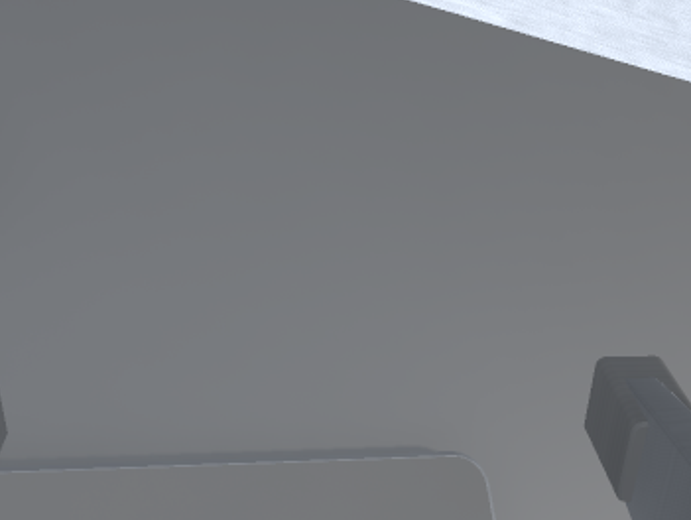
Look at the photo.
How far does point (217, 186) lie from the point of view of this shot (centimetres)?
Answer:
27.8 cm
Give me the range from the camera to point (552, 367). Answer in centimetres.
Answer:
29.6 cm
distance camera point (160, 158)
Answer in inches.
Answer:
10.8 in
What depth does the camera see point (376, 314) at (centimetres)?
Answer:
28.0 cm
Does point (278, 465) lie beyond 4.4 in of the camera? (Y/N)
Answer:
Y
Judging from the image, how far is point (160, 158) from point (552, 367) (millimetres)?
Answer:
149 mm
